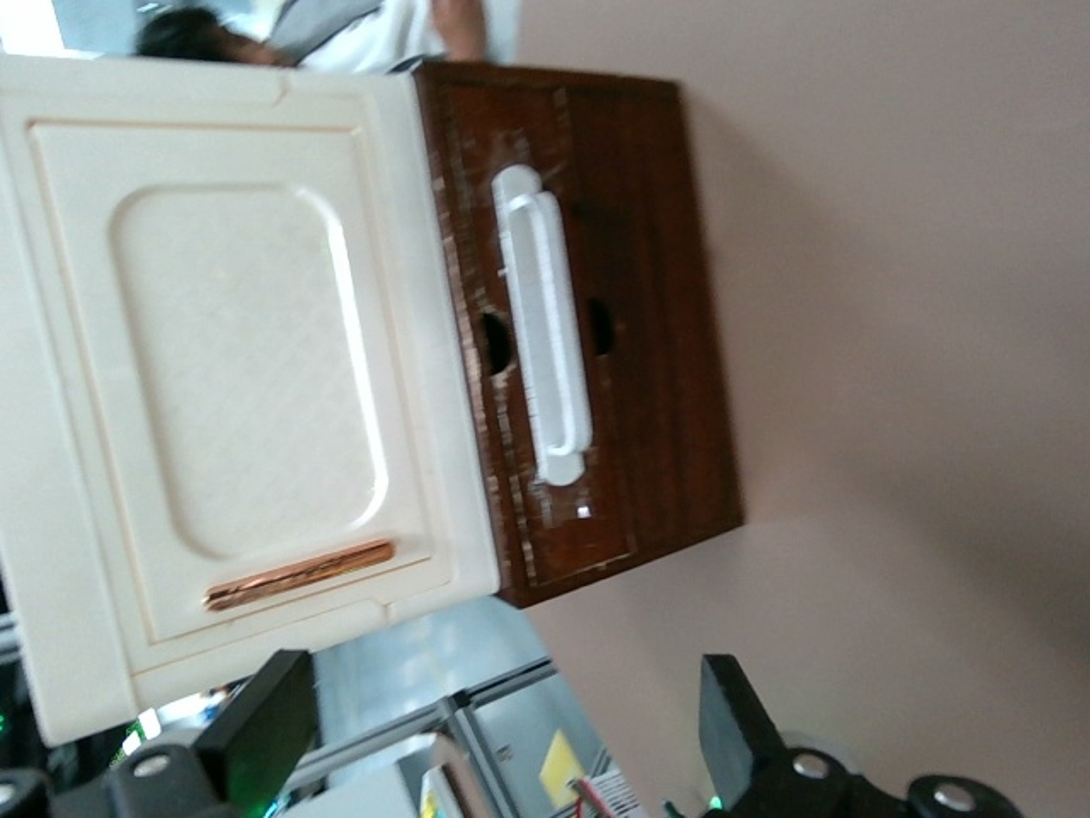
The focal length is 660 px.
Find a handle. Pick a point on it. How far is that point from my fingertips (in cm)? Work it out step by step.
Where the fingertips would meet: pixel (501, 630), depth ≈ 16.3 cm
Handle: pixel (528, 212), depth ≈ 41.4 cm
Ahead = object depth − fingertip depth = 41.4 − 16.3 = 25.1 cm
Right of the fingertips ≈ -0.1 cm
Down from the fingertips ≈ -18.2 cm
Distance = √(ahead² + right² + down²) = √(25.1² + (-0.1)² + (-18.2)²) = 31.0 cm
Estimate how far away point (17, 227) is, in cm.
31.1
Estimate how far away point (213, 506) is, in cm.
35.5
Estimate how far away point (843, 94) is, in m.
0.386
